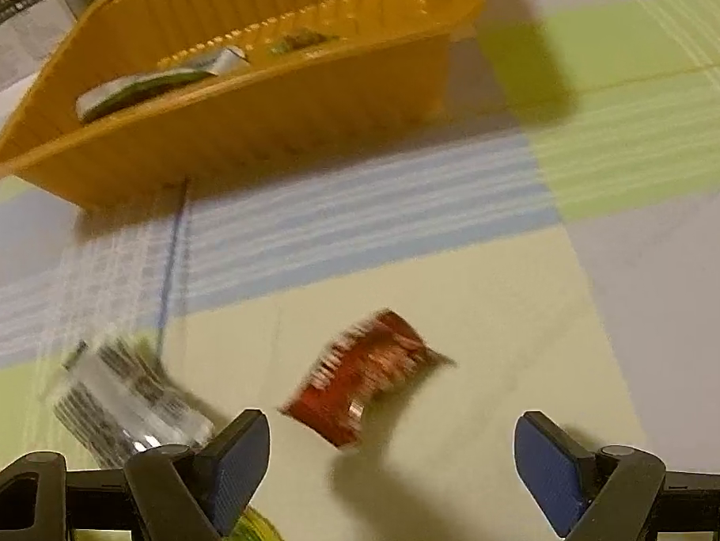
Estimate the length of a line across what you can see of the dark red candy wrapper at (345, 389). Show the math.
True size: about 4.8 cm
Edges: (307, 425), (412, 328)
Size in pixels = sqrt((412 - 307)^2 + (425 - 328)^2) = 143 px
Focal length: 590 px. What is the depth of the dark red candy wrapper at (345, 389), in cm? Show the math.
Depth = focal length * true size / size in pixels = 590 * 4.8 / 143 = 19.8 cm
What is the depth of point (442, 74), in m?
0.25
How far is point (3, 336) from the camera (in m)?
0.27
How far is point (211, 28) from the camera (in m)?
0.39
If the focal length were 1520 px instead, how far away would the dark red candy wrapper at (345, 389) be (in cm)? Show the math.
Depth = focal length * true size / size in pixels = 1520 * 4.8 / 143 = 51.0 cm
